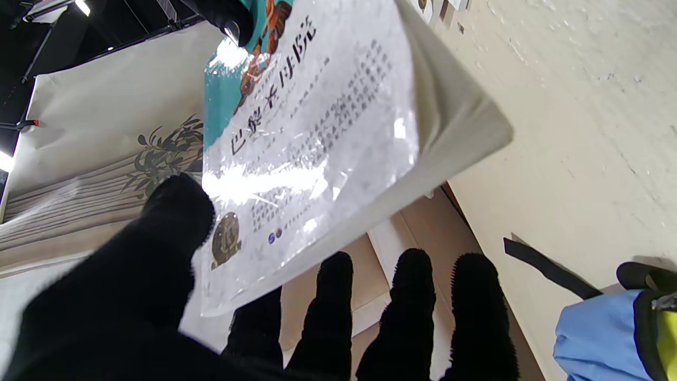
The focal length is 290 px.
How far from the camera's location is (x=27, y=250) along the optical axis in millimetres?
598

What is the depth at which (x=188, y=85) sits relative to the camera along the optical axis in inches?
30.62

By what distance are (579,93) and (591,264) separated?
0.519ft

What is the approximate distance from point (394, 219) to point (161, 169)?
1.801 feet

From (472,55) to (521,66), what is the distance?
9.3 centimetres

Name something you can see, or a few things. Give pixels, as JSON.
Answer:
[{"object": "cover", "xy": [295, 133]}]

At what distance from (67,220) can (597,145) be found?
2.876 feet

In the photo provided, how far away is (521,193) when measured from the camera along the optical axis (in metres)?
0.343

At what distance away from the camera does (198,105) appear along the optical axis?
0.762 metres

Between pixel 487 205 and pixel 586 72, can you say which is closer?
pixel 586 72

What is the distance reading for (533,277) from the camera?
1.190 ft

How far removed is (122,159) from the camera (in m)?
0.688

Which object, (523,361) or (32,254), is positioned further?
(32,254)

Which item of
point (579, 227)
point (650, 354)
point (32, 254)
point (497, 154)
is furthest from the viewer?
point (32, 254)

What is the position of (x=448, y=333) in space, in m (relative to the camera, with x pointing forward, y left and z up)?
(0.461, -0.200, -0.220)

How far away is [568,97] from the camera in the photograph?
240mm

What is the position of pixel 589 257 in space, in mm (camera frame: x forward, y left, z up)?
(266, -248, -57)

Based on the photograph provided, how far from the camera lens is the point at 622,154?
0.207m
